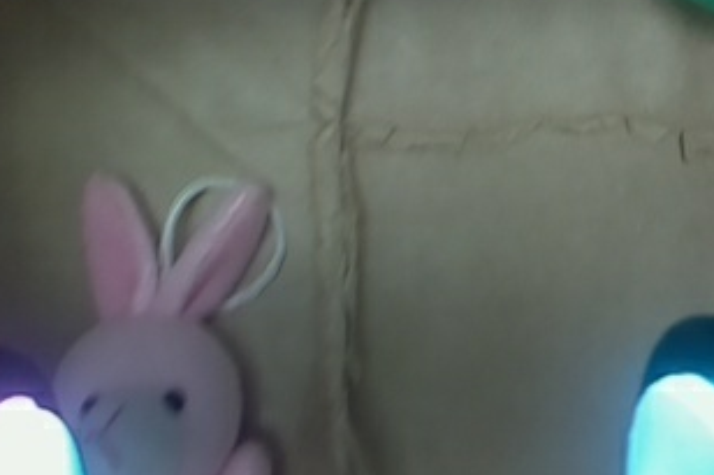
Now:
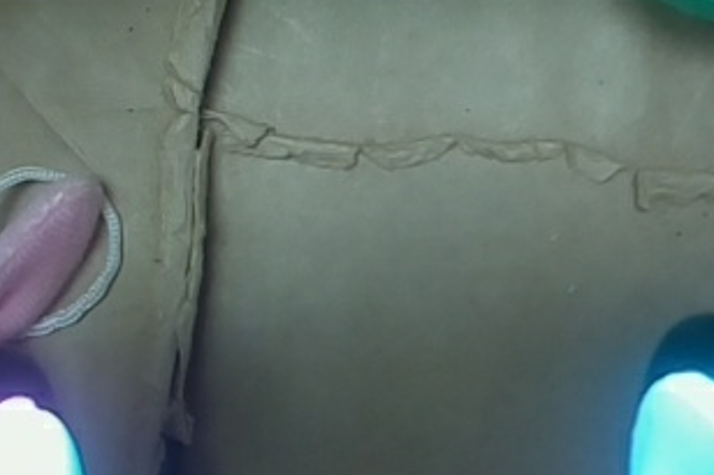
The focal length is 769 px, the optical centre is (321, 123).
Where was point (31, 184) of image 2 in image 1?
[207, 192]
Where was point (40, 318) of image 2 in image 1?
[228, 297]
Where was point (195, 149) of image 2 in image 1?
[341, 151]
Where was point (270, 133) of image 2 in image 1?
[394, 131]
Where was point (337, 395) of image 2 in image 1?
[465, 329]
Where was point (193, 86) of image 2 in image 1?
[336, 102]
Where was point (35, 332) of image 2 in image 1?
[225, 308]
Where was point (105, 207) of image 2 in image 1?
[271, 204]
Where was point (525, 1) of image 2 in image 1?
[584, 7]
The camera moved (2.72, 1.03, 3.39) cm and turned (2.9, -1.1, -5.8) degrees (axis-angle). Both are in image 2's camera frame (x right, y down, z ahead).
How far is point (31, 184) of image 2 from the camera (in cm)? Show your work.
Match in image 1: (207, 192)
Lens distortion: small
Without the rotation = (207, 192) rotated by (-2.9, 1.1, 5.8) degrees = (213, 220)
Shift in x = 213 − 31 = 182 px
Pixels from centre = 213 − 321 = -108 px
Depth = (focal length × move right − pixels from centre × move ahead) / shift = (769 × 2.72 − (-108) × 3.39) / 182 = (2091.68 − (-366.12)) / 182 = 2457.8 / 182 = 13.5 cm
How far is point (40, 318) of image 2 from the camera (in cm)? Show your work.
Match in image 1: (228, 297)
Lens distortion: small
Without the rotation = (228, 297) rotated by (-2.9, 1.1, 5.8) degrees = (223, 328)
Shift in x = 223 − 40 = 183 px
Pixels from centre = 223 − 321 = -98 px
Depth = (focal length × move right − pixels from centre × move ahead) / shift = (769 × 2.72 − (-98) × 3.39) / 183 = (2091.68 − (-332.22)) / 183 = 2423.9 / 183 = 13.2 cm
